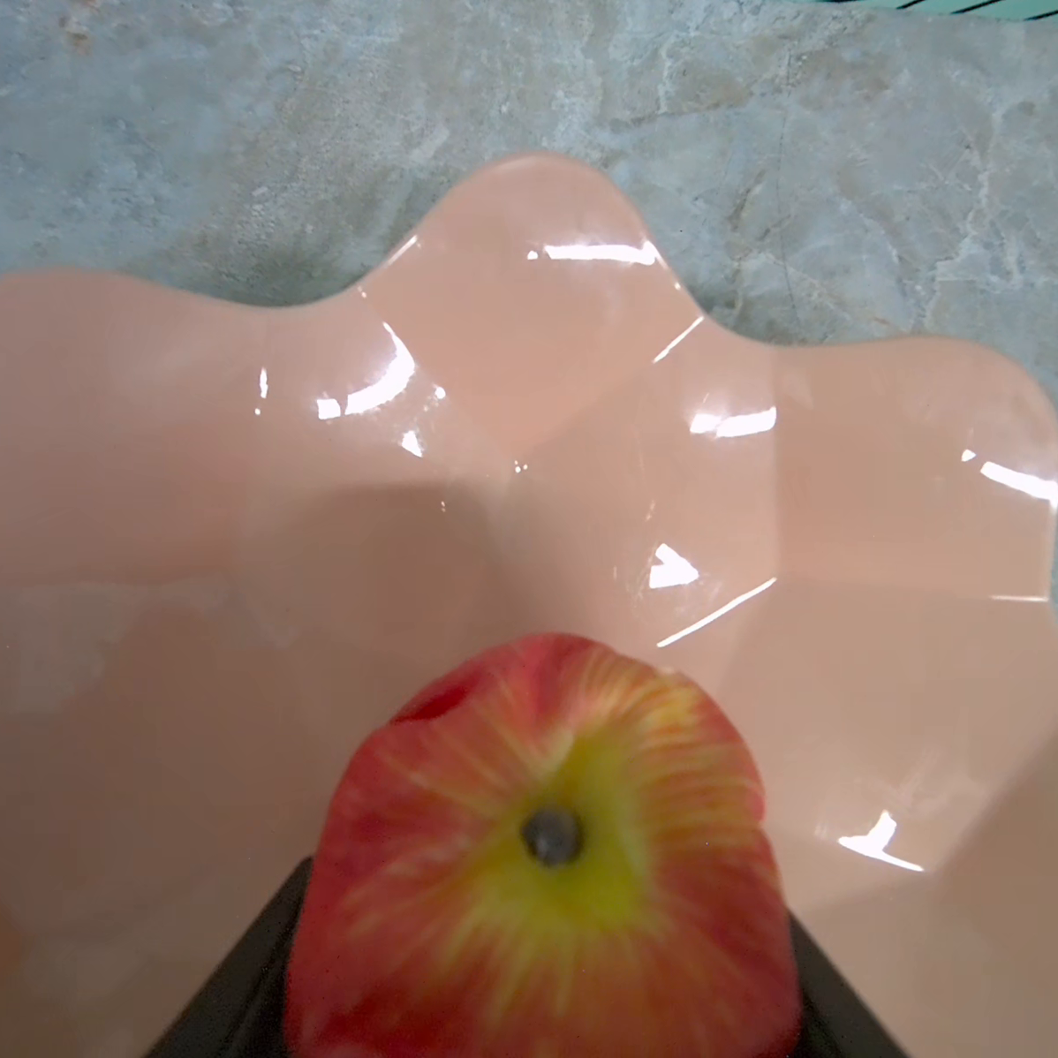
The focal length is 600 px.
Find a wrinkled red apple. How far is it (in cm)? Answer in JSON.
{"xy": [543, 899], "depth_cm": 6.4}
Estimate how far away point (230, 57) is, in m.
0.194
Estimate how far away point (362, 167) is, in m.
0.191
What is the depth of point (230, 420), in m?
0.112
